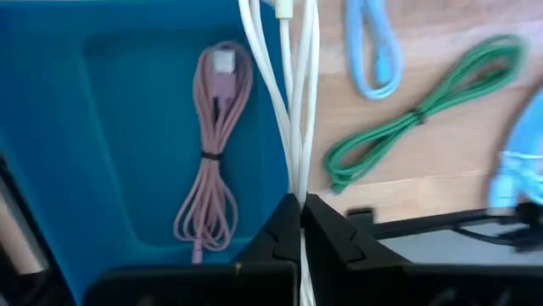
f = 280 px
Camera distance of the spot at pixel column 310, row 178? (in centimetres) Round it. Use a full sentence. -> The z-distance from the camera to the spot at pixel column 310, row 178 is 22 cm.
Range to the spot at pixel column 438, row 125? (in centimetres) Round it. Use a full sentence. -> From the viewpoint of this photo, the spot at pixel column 438, row 125 is 22 cm away.
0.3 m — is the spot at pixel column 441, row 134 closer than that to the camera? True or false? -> true
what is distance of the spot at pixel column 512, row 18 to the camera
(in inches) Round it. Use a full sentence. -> The range from the camera to the spot at pixel column 512, row 18 is 7 in.
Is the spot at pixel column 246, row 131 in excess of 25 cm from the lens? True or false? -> false
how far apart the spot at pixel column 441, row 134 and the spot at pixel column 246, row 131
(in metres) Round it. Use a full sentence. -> The real-world distance between the spot at pixel column 441, row 134 and the spot at pixel column 246, row 131 is approximately 0.16 m.
